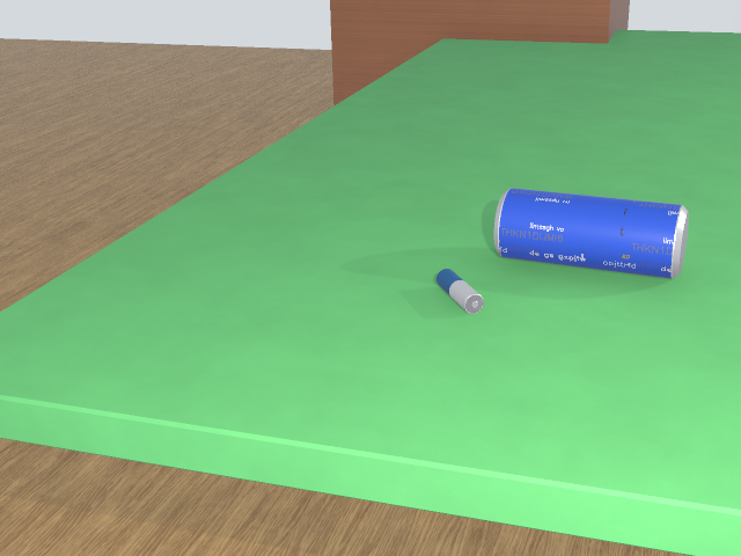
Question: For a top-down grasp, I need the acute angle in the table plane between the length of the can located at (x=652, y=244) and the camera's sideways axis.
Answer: around 23°

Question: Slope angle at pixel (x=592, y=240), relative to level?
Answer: around 83°

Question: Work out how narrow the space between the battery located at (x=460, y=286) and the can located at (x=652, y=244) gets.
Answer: around 50 mm

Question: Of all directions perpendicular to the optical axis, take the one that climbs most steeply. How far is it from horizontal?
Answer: around 68°

